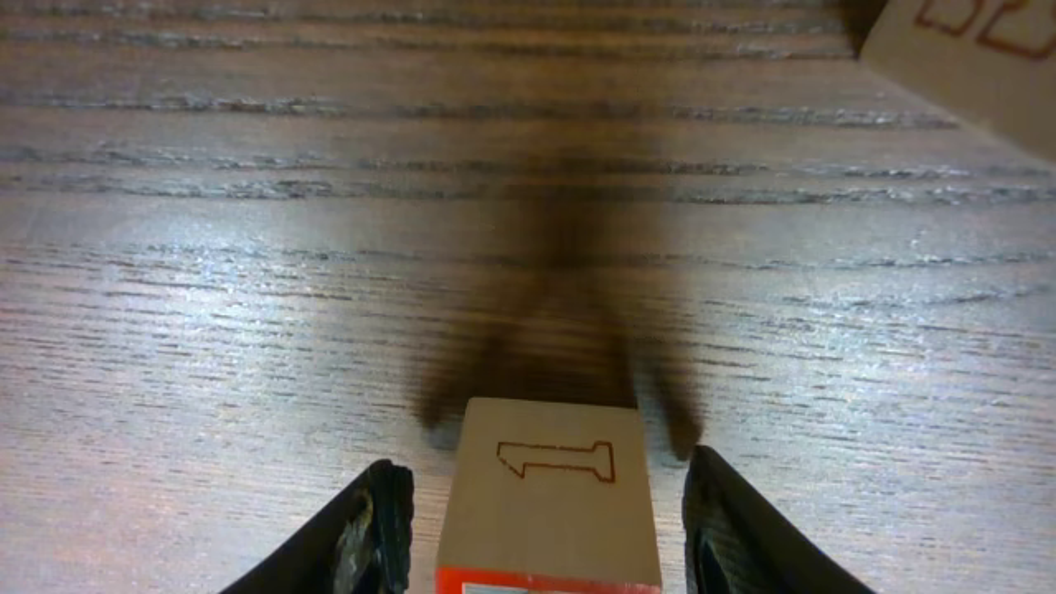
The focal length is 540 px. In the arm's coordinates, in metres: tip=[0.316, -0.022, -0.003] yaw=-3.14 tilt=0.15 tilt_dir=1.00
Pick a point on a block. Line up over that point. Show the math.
Block: at (548, 520)
Where the gripper would land: (526, 456)
Gap right in the image ≈ 0.005 m
Gap up in the image ≈ 0.016 m, after correcting for the viewing angle (in raw pixels, the point is below the landing spot)
Image right, in the arm's axes = (cos(yaw), sin(yaw)) = (cos(-3.14), sin(-3.14)) = (-1.000, -0.002)
Image up, in the arm's axes = (-sin(yaw), cos(yaw)) = (0.002, -1.000)
Move = gap right × image right + gap up × image up = 0.005 × (-1.000, -0.002) + 0.016 × (0.002, -1.000) = (-0.005, -0.016) m
New position = tip + move = (0.316, -0.022) + (-0.005, -0.016) = (0.311, -0.038) m
Distance to move = √((-0.005)² + (-0.016)²) = 0.017 m
Lined up before moving (within 0.02 m)? 0.017 < 0.02, so yes
